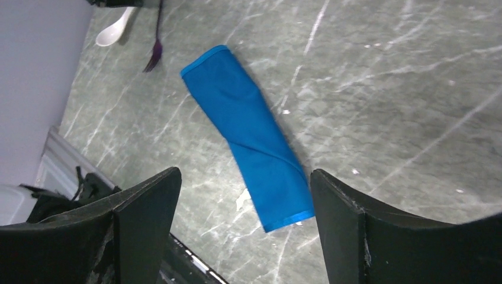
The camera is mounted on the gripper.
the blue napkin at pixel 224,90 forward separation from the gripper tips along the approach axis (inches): 7.9
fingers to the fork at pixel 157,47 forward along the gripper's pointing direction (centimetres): 33.6
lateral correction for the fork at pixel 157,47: left
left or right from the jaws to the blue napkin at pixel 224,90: left
